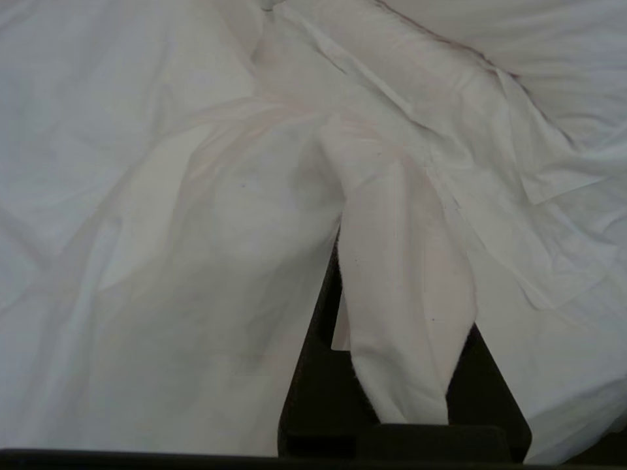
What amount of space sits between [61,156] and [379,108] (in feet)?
1.430

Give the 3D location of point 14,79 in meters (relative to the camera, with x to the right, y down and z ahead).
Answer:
(-0.296, -0.154, 0.441)

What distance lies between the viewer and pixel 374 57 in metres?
0.716

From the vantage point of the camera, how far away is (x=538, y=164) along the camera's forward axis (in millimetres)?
452

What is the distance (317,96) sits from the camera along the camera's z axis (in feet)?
2.300

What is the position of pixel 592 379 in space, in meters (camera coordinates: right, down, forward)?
(0.255, 0.132, 0.371)

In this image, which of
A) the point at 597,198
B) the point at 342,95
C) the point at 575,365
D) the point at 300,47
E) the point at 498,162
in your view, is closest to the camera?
the point at 575,365

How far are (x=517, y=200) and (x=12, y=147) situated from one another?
513mm

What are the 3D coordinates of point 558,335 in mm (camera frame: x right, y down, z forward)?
(231, 94, 385)

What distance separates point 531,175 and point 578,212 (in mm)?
62

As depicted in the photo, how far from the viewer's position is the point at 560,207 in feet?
1.421

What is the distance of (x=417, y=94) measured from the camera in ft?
2.050

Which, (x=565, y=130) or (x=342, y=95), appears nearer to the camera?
(x=565, y=130)

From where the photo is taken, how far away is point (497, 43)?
1.770 ft

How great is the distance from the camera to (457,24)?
603mm

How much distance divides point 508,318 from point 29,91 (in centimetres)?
51.7

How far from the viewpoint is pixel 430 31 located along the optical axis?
0.677m

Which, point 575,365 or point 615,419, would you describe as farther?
point 615,419

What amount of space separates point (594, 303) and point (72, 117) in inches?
21.34

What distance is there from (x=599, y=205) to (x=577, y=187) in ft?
0.096

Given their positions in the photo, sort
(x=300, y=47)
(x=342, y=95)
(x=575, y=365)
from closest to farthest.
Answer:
(x=575, y=365) → (x=342, y=95) → (x=300, y=47)

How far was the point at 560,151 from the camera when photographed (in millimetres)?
438
